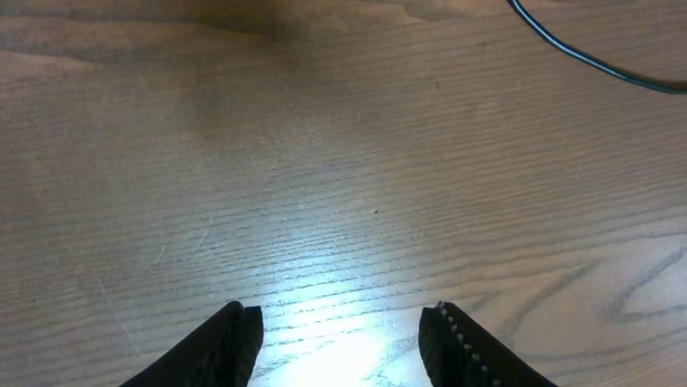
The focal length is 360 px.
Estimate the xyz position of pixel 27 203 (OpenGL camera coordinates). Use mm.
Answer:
(-160, -5, -181)

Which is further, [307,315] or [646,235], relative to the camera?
[646,235]

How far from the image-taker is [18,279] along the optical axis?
0.186 m

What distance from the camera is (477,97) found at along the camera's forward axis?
225 mm

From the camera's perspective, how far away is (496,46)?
0.222 meters

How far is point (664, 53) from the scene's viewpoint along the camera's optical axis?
24.9 cm

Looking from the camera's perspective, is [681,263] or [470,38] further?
[681,263]

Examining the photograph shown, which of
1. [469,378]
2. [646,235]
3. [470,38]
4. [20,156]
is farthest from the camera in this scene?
[646,235]

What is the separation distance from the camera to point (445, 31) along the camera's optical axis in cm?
21.4

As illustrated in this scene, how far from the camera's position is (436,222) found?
0.762 feet

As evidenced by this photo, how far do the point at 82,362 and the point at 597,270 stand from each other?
343mm

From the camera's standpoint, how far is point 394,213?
225 mm

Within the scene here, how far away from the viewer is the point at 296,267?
0.217 meters

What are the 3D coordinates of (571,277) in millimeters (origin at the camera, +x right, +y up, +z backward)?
(167, -62, -263)

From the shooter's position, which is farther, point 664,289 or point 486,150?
point 664,289

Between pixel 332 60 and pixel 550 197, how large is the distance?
0.173 m

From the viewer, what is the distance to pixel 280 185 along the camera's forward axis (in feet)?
0.681

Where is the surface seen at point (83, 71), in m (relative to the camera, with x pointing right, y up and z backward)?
(-0.129, 0.060, -0.177)

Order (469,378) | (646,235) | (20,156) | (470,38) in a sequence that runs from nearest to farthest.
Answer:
(469,378) → (20,156) → (470,38) → (646,235)

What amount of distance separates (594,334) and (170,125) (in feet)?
1.088

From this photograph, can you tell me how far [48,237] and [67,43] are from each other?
3.87 inches

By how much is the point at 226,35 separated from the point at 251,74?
23 millimetres

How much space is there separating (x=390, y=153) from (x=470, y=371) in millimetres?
160
